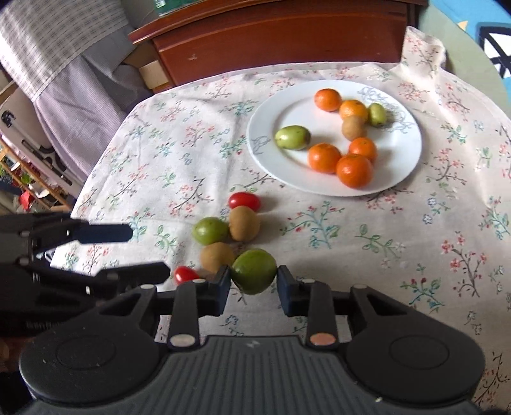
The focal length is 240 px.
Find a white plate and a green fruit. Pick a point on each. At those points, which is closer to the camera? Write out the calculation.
White plate: at (412, 140), depth ≈ 20.8 cm
Green fruit: at (253, 271), depth ≈ 13.2 cm
Comparison: 13.2 < 20.8
Answer: green fruit
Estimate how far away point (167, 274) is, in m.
0.162
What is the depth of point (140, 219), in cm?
26.1
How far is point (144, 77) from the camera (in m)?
0.498
